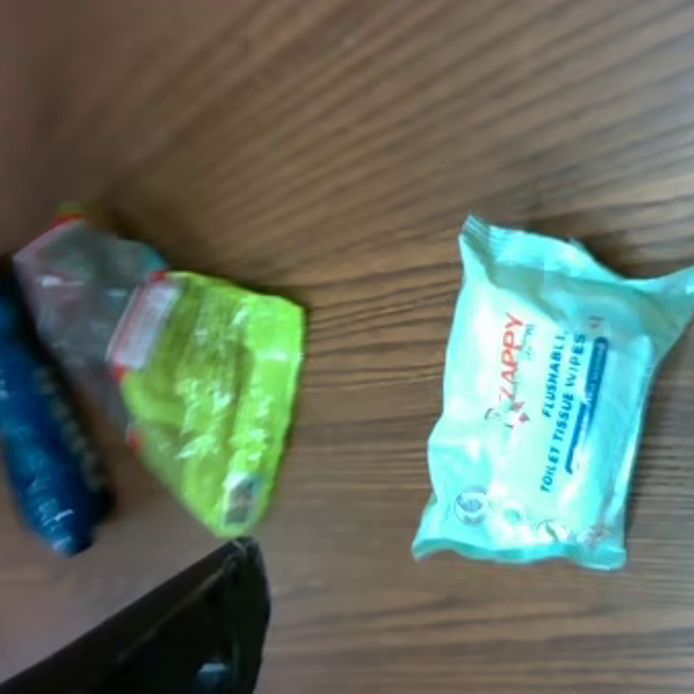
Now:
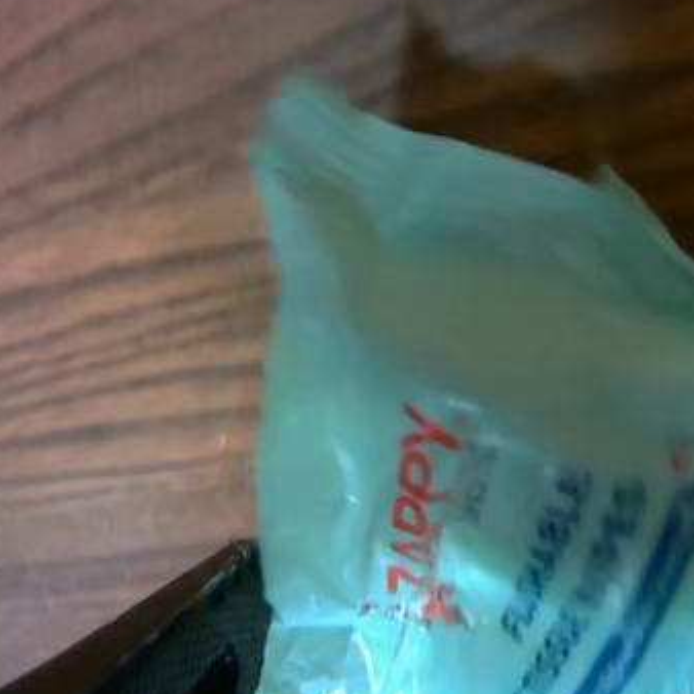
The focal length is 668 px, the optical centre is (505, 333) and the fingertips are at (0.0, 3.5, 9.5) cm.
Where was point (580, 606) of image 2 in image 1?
[569, 387]
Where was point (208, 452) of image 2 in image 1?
[431, 362]
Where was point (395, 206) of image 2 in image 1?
[501, 253]
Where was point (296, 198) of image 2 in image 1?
[470, 249]
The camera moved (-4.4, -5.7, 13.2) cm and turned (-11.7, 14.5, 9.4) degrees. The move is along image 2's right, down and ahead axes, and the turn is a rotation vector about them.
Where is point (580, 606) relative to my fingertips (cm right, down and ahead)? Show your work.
Same point in image 1: (569, 387)
Lens distortion: small
Corrected for the turn = (569, 387) rotated by (11.7, -14.5, -9.4) degrees = (396, 253)
Shift in y = 253 - 606 = -353 px
Pixels from centre = 253 - 333 = -80 px
Depth = (focal length · move down - pixels from centre · move ahead) / shift = (668 · (-5.7) - (-80) · 13.2) / (-353) = (-3807.6 - (-1056)) / (-353) = -2751.6 / (-353) = 7.8 cm
Right of the camera = (x - centre x) · depth / focal length = (580 - 505) · 7.8 / 668 = 0.9 cm
Down from the camera = (y - centre y) · depth / focal length = (606 - 333) · 7.8 / 668 = 3.2 cm
From the fingertips = (right, down, depth) - fingertips = (0.9, 3.2, 7.8) - (0.0, 3.5, 9.5) = (0.9, -0.3, -1.7) cm
Between the fingers? yes
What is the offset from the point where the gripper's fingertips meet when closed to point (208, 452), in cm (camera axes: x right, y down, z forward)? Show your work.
Same point in image 1: (431, 362)
Lens distortion: small
Corrected for the turn = (431, 362) rotated by (11.7, -14.5, -9.4) degrees = (244, 249)
Shift in y = 249 - 452 = -203 px
Pixels from centre = 249 - 333 = -84 px
Depth = (focal length · move down - pixels from centre · move ahead) / shift = (668 · (-5.7) - (-84) · 13.2) / (-203) = (-3807.6 - (-1108.8)) / (-203) = -2698.8 / (-203) = 13.3 cm
Right of the camera = (x - centre x) · depth / focal length = (208 - 505) · 13.3 / 668 = -5.9 cm
Down from the camera = (y - centre y) · depth / focal length = (452 - 333) · 13.3 / 668 = 2.4 cm
From the fingertips = (right, down, depth) - fingertips = (-5.9, 2.4, 13.3) - (0.0, 3.5, 9.5) = (-5.9, -1.1, 3.8) cm
Between the fingers? no
